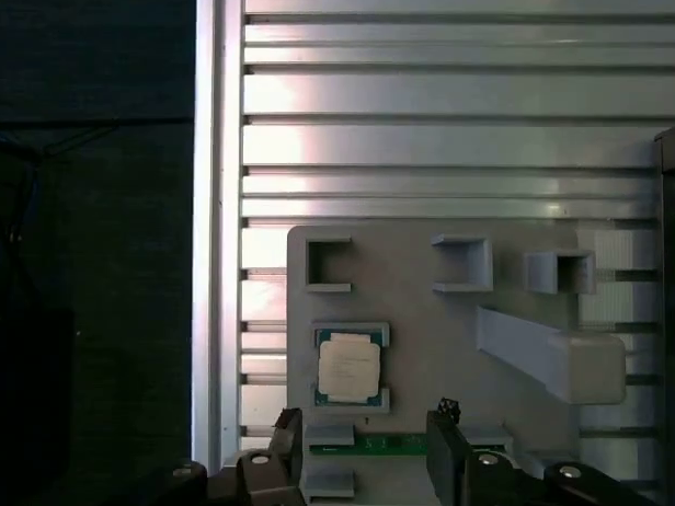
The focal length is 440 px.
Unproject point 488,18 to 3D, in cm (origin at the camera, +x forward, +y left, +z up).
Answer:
(33.4, -11.7, 18.2)

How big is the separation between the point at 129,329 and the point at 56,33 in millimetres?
848

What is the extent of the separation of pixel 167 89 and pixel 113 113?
0.16m

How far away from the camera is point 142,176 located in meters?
1.17

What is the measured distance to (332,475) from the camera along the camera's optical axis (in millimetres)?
316

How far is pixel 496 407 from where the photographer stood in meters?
0.32

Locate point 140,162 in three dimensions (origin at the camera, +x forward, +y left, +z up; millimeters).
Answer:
(1176, 534, 246)

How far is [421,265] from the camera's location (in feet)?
1.06

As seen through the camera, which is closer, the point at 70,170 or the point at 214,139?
the point at 214,139

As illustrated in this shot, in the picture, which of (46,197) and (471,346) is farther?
(46,197)

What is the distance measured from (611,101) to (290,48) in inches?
9.88

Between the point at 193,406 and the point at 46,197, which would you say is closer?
the point at 193,406

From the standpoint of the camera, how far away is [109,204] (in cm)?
117.6

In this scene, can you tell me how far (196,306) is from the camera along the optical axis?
33.2 cm

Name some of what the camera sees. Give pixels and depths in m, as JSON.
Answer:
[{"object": "small silver-topped square cpu", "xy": [350, 367], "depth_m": 0.307}]

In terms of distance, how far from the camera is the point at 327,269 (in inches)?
12.84

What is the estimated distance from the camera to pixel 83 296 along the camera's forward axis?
3.839ft

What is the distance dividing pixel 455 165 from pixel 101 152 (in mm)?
1143
